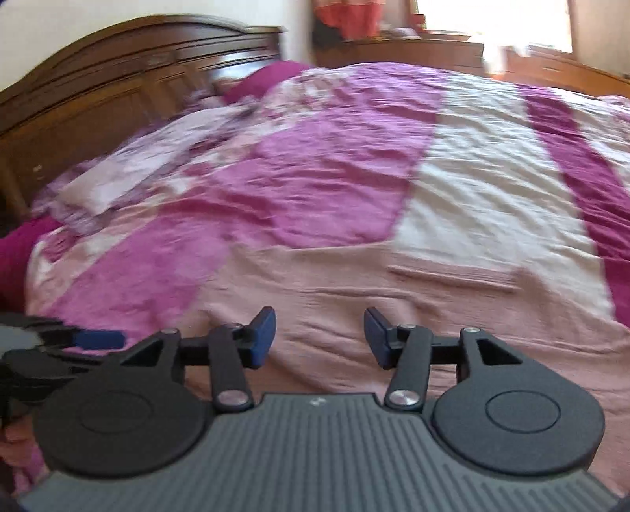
- What is the depth value of the surface at column 323, row 165?
A) 4.7 inches B) 2.2 inches C) 10.2 inches D) 22.0 inches
- D)
- Could you estimate how far the dark wooden headboard at column 118, row 87 is from the camera?
A) 66.7 inches B) 17.8 inches C) 34.5 inches D) 129.2 inches
- C)
- How much more distant from the viewpoint is the surface at column 312, row 147 than the surface at column 422, row 171?
A) 7.8 inches B) 12.3 inches C) 4.9 inches
- A)
- Depth of the cardigan at column 394, row 299 from the viewer?
A) 10.3 inches B) 5.7 inches
- A)
- How far is the surface at column 370, row 210 from the cardigan at column 394, row 299?
A) 6.9 inches B) 12.2 inches
- A)
